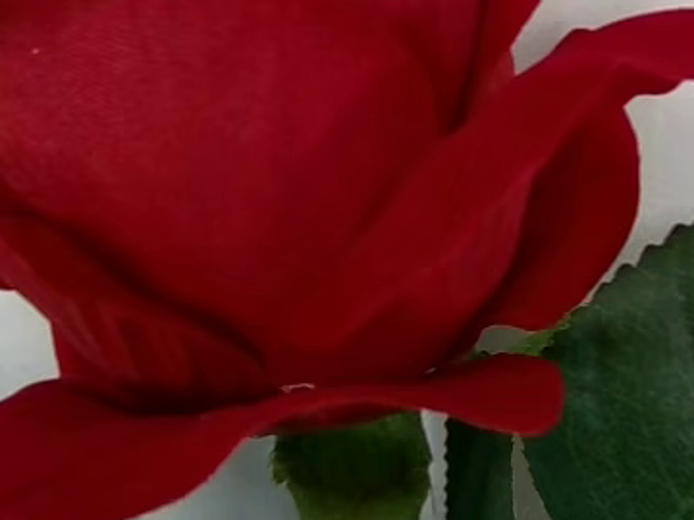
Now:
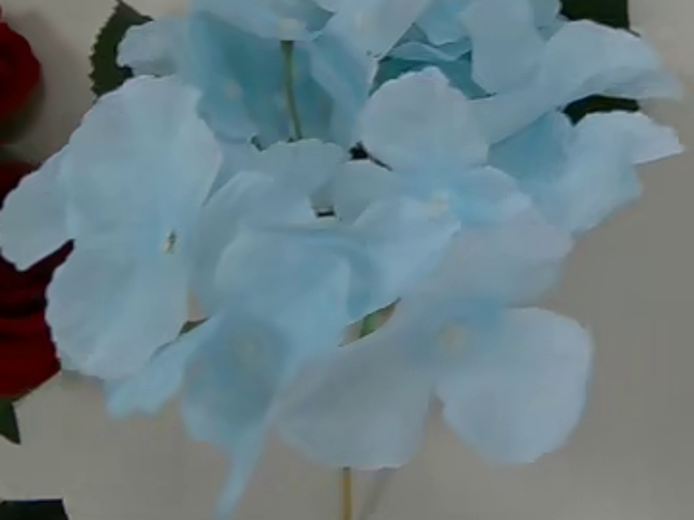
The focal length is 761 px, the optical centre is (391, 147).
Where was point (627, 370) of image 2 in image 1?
out of view
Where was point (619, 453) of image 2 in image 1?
out of view
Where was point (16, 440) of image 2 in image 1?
out of view
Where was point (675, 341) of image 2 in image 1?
out of view
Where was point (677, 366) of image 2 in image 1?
out of view
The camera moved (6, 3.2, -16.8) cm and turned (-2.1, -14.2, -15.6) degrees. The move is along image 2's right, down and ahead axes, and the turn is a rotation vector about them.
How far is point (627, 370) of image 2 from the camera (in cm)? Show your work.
Match in image 1: out of view, so can't triangulate
Depth by eye ~ 23.9 cm
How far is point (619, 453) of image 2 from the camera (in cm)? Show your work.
Match in image 1: out of view, so can't triangulate
Depth by eye ~ 24.3 cm
